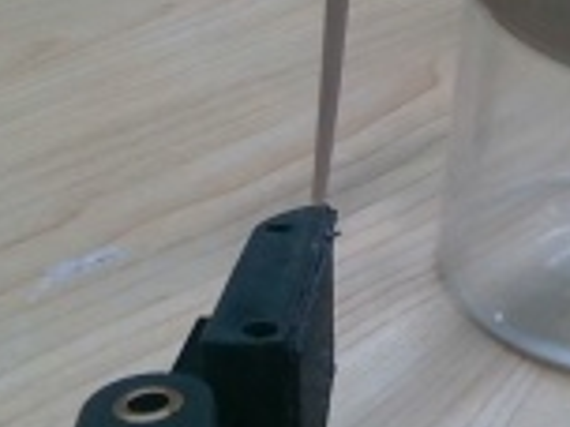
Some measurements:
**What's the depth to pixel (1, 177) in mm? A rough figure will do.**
It's roughly 242 millimetres from the lens.

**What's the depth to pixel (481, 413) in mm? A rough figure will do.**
It's roughly 171 millimetres from the lens.

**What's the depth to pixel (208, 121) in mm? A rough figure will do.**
It's roughly 261 millimetres from the lens.

